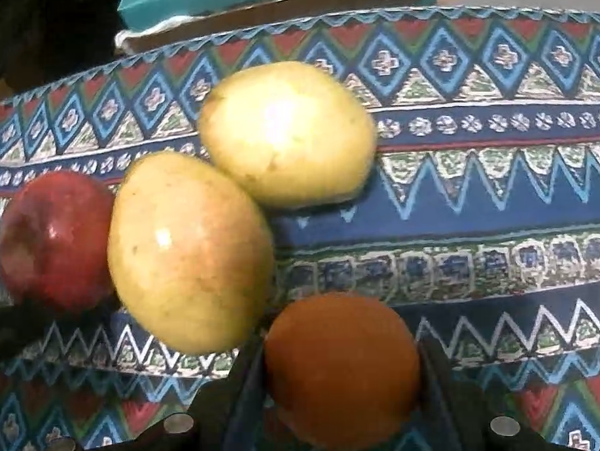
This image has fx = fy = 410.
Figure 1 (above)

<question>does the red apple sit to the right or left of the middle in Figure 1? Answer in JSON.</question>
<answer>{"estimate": "left"}</answer>
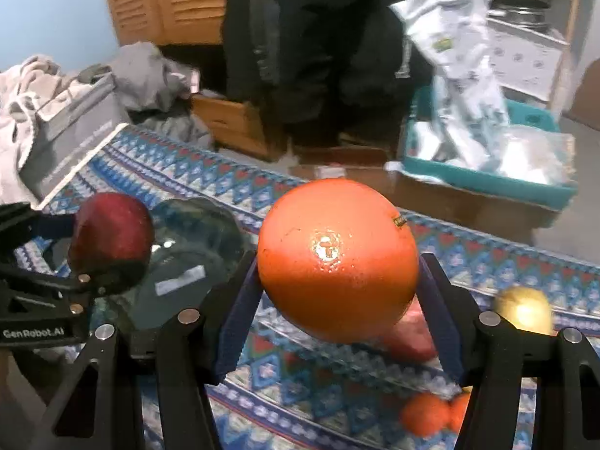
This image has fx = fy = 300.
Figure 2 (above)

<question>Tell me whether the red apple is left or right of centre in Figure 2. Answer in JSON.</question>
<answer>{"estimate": "left"}</answer>
